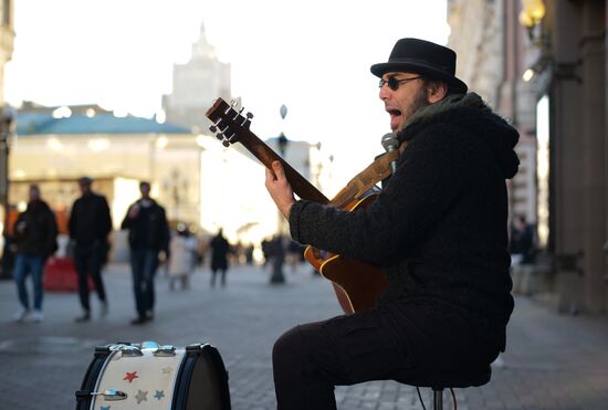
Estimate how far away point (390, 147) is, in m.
3.570
